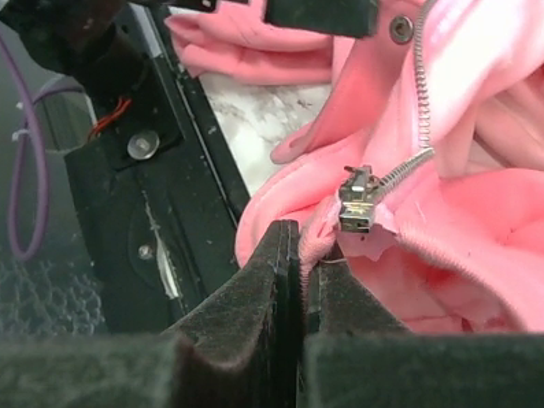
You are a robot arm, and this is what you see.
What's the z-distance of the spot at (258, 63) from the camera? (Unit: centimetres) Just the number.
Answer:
47.7
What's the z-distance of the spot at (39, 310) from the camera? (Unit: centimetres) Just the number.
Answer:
47.4
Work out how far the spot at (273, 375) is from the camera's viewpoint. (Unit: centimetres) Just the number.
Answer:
8.6
